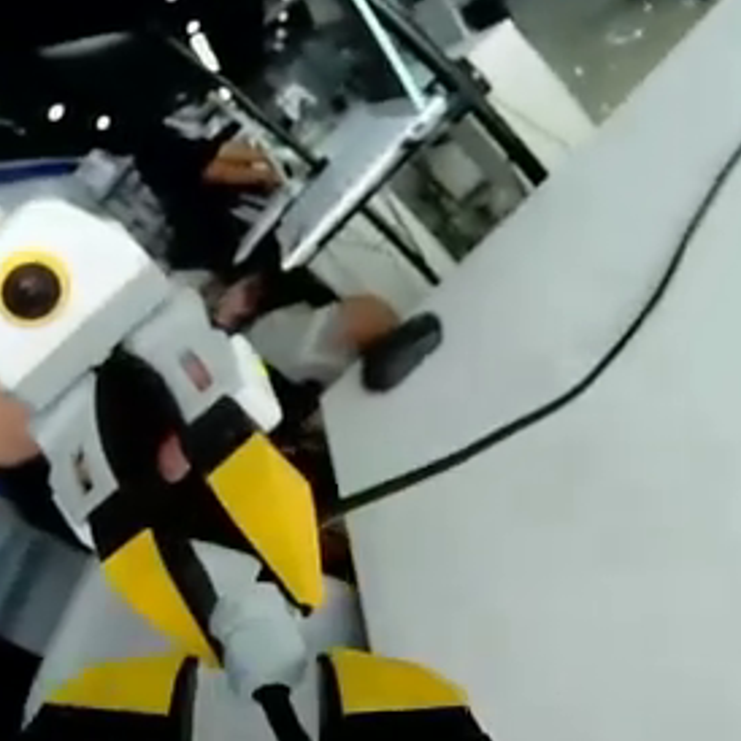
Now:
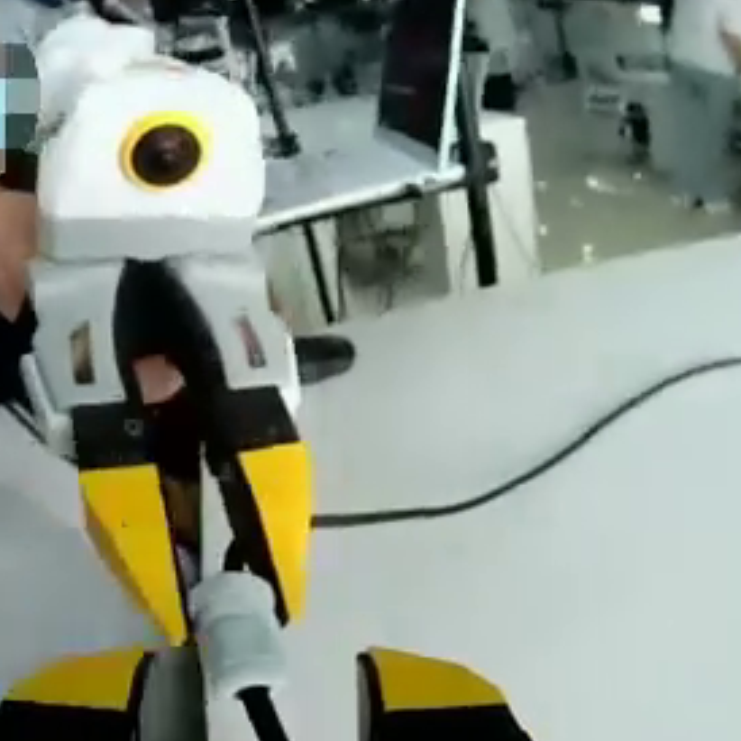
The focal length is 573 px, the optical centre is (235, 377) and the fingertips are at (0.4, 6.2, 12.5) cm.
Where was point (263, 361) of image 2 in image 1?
[210, 379]
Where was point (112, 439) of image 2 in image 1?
[113, 525]
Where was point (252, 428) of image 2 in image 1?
[213, 447]
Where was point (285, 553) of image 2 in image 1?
[277, 548]
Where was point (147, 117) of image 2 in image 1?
out of view
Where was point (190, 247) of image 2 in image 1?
[120, 330]
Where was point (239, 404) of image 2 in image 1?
[198, 432]
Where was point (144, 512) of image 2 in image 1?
[148, 570]
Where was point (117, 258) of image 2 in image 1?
[83, 374]
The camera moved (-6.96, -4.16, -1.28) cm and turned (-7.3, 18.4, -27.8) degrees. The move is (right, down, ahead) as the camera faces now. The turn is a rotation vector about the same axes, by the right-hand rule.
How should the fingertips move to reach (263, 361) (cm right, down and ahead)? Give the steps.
Same point in image 1: (210, 379)
Lens distortion: small
Corrected for the turn = (210, 379) rotated by (7.3, -18.4, 27.8) degrees = (43, 246)
Shift in x = 43 − 263 = -220 px
Pixels from centre = 43 − 235 = -192 px
Depth = (focal length × move right − pixels from centre × move ahead) ÷ shift = (573 × (-6.96) − (-192) × (-1.28)) ÷ (-220) = (-3988.08 − 245.76) ÷ (-220) = -4233.84 ÷ (-220) = 19.2 cm
Right of the camera = (x − centre x) × depth ÷ focal length = (263 − 235) × 19.2 ÷ 573 = 0.9 cm
Down from the camera = (y − centre y) × depth ÷ focal length = (361 − 377) × 19.2 ÷ 573 = -0.5 cm
Offset = (right, down, depth) − fingertips = (0.9, -0.5, 19.2) − (0.4, 6.2, 12.5) = (0.5, -6.7, 6.7) cm
If I closed now, would that point be between the fingertips? no
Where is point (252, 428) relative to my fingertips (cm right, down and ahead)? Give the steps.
Same point in image 1: (213, 447)
Lens distortion: small
Corrected for the turn = (213, 447) rotated by (7.3, -18.4, 27.8) degrees = (13, 313)
Shift in x = 13 − 252 = -239 px
Pixels from centre = 13 − 235 = -222 px
Depth = (focal length × move right − pixels from centre × move ahead) ÷ shift = (573 × (-6.96) − (-222) × (-1.28)) ÷ (-239) = (-3988.08 − 284.16) ÷ (-239) = -4272.24 ÷ (-239) = 17.9 cm
Right of the camera = (x − centre x) × depth ÷ focal length = (252 − 235) × 17.9 ÷ 573 = 0.5 cm
Down from the camera = (y − centre y) × depth ÷ focal length = (428 − 377) × 17.9 ÷ 573 = 1.6 cm
Offset = (right, down, depth) − fingertips = (0.5, 1.6, 17.9) − (0.4, 6.2, 12.5) = (0.1, -4.6, 5.4) cm
If I closed now, would that point be between the fingertips? no
